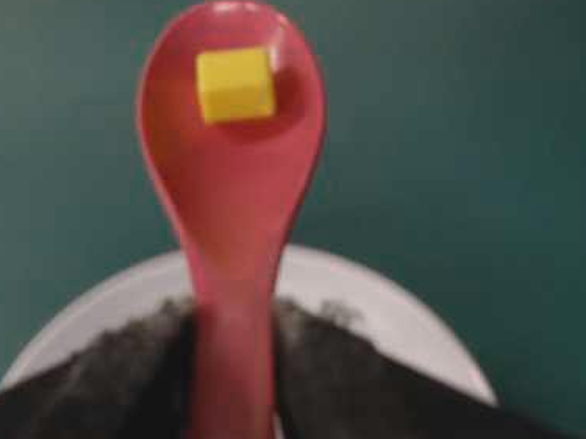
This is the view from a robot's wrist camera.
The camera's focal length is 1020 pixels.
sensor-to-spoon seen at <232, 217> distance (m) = 0.172
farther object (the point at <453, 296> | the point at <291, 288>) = point at <453, 296>
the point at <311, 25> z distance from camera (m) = 0.443
